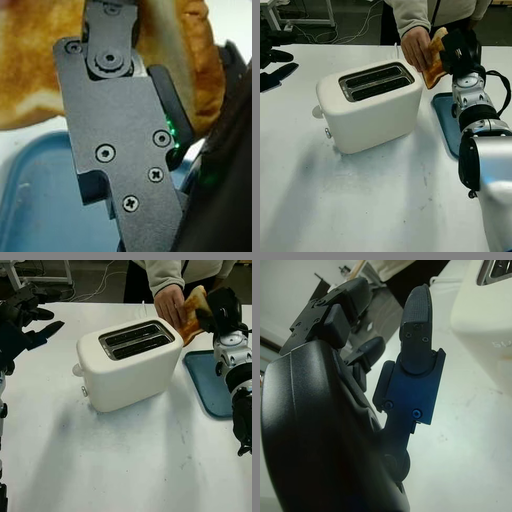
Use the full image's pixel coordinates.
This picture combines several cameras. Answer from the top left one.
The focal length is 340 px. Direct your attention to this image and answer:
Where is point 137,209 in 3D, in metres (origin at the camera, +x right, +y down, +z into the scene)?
(0.003, 0.016, 0.070)

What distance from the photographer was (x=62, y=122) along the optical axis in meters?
0.26

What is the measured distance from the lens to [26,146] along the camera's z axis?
0.24m

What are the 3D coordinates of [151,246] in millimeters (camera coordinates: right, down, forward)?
(5, 22, 67)

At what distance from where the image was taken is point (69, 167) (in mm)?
250

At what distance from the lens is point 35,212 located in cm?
23.0

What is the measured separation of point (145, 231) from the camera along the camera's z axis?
0.07m

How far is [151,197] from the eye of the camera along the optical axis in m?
0.07

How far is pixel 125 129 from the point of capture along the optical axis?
0.07m

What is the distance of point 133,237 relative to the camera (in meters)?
0.07

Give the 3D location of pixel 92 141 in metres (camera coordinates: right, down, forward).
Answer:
(-0.007, 0.003, 0.075)

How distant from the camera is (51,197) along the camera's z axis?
0.24 meters
